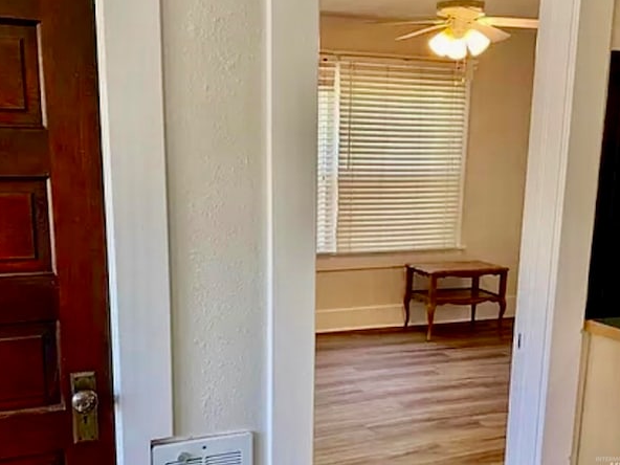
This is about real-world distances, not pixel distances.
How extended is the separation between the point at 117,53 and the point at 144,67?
0.05 meters

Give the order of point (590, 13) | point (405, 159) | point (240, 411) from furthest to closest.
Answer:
point (405, 159), point (590, 13), point (240, 411)

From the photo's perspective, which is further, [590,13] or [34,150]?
[590,13]

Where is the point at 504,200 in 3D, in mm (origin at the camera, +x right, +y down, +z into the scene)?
(1672, -275, 5320)

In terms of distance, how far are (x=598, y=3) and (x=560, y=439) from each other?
1.33 metres

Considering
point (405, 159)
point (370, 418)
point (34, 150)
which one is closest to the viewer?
point (34, 150)

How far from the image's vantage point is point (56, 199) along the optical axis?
1223 millimetres

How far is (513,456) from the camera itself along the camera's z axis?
6.73 ft

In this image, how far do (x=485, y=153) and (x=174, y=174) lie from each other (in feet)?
14.2

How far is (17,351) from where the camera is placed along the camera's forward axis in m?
1.25

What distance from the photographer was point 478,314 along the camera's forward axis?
5.35m

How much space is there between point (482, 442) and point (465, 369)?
104 cm

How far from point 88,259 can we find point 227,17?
0.57 m

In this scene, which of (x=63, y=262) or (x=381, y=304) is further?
(x=381, y=304)

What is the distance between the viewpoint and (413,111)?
4.88 m

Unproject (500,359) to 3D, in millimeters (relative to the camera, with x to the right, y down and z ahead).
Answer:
(1325, 887, 4313)

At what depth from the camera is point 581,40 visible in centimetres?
176

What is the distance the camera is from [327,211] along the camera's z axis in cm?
477

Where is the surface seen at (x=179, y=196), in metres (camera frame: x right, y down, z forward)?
(-0.27, -0.08, 1.29)

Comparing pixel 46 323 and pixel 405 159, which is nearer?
pixel 46 323

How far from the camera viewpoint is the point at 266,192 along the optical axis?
4.42ft

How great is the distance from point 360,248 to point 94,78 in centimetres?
380

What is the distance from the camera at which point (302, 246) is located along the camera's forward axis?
1.38 m
